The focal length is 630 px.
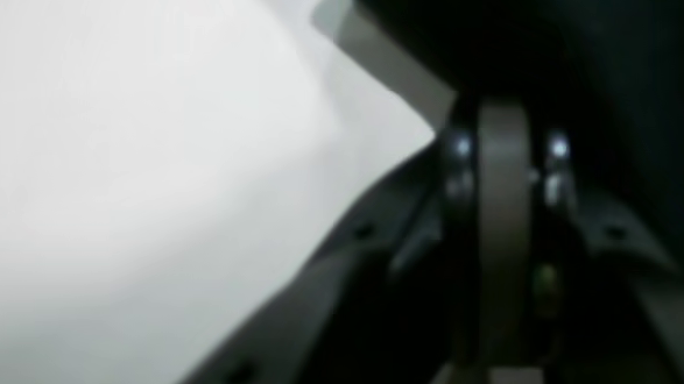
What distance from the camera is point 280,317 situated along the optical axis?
0.247 ft

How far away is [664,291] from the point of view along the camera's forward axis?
68 mm

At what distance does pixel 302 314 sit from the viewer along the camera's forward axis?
0.075 m

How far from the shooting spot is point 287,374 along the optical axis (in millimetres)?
67

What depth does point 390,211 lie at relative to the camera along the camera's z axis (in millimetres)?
94
